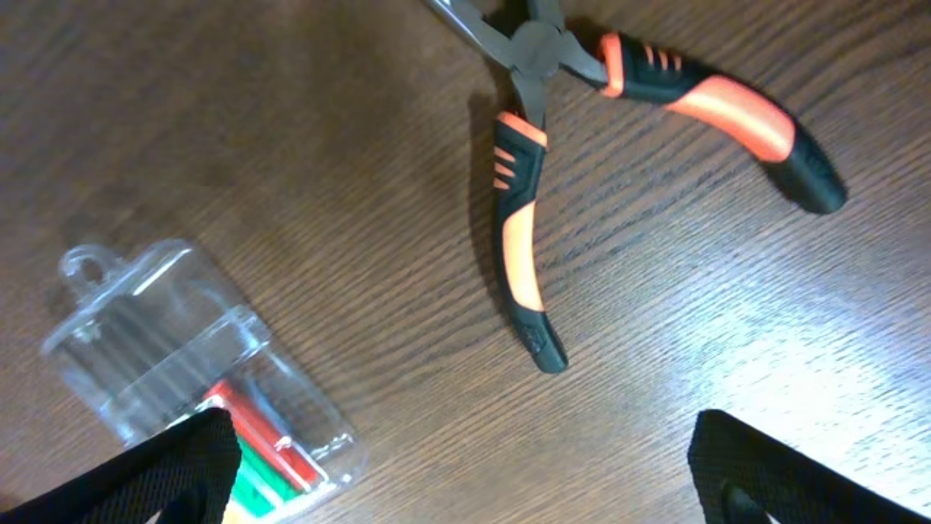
the pliers lateral side: right
EE vertical move in image to aim at the pliers: up
the pliers distance along gripper axis: 7.7cm
